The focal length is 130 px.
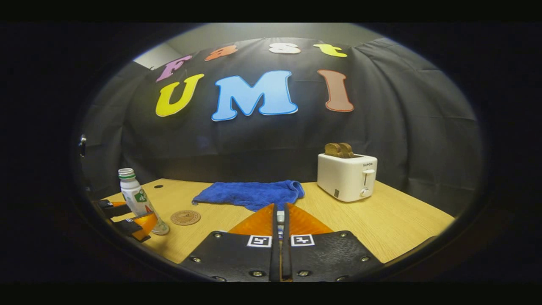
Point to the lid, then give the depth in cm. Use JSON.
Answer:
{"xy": [280, 217], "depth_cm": 11.1}

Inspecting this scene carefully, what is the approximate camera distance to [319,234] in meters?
0.068

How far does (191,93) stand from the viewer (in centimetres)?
41.5

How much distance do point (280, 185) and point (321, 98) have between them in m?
0.423

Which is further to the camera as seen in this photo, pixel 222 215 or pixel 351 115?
pixel 351 115

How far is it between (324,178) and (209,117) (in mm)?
514

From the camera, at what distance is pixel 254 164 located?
499 mm

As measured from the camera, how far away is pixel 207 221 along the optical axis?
257 millimetres

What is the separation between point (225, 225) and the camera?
25.2 centimetres

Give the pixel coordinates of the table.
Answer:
[402, 220]

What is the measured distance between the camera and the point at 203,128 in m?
0.463

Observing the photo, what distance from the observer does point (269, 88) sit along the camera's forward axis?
415mm

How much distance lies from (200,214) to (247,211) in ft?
0.460

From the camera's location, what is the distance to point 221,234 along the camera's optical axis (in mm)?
67

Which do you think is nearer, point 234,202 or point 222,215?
point 222,215

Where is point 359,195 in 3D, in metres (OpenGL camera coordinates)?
(0.255, -0.109, -0.288)

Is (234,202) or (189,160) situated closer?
(234,202)

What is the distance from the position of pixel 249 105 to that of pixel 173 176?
59.4 cm

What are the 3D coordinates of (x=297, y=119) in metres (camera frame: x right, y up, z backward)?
(0.099, 0.184, -0.447)
